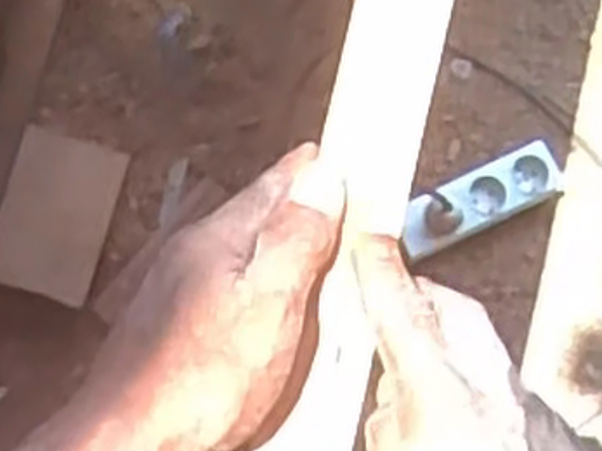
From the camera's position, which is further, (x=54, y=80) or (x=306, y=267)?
(x=54, y=80)

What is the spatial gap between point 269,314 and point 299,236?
3.6 cm

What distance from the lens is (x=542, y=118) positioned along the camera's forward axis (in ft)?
4.43

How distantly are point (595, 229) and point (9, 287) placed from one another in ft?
2.07

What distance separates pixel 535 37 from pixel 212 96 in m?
0.36

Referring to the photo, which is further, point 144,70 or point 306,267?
point 144,70

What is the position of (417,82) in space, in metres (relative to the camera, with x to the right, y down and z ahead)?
(0.045, -0.055, 0.473)

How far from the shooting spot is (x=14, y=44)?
123.3 centimetres

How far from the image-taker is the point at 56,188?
120.8 cm

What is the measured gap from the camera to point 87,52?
1.28m

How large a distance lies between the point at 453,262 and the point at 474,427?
942mm

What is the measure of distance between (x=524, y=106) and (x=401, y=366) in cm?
97.6

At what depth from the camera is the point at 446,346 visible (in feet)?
1.36

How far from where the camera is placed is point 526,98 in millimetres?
1348

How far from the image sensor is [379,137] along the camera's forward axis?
0.47 meters

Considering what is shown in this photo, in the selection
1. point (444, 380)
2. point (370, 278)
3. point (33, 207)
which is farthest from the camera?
point (33, 207)

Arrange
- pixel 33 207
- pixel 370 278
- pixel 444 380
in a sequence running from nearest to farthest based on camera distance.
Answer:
pixel 444 380 < pixel 370 278 < pixel 33 207

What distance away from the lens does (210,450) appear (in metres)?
0.40

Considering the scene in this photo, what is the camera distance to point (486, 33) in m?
1.34

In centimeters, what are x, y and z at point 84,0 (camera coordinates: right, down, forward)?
(-22.8, -23.6, 128.0)

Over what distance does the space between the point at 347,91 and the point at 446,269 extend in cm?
87.3

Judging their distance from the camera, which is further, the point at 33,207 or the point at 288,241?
the point at 33,207

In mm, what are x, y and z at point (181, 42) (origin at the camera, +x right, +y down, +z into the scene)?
(-126, -193, 1290)
